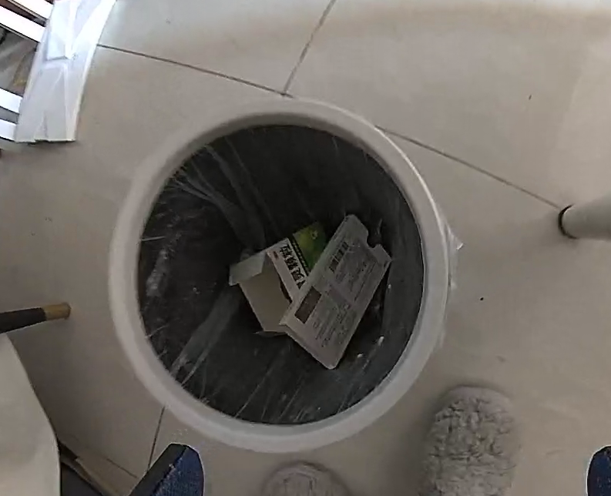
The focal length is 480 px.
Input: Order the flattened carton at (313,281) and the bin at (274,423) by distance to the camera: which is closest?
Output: The bin.
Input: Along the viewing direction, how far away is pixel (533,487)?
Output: 520 mm.
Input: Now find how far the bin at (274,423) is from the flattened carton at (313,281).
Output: 153 mm.
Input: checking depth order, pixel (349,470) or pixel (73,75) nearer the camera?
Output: Pixel (349,470).
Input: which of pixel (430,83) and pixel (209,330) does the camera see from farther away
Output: Pixel (430,83).
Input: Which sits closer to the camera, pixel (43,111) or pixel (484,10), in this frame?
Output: Pixel (484,10).
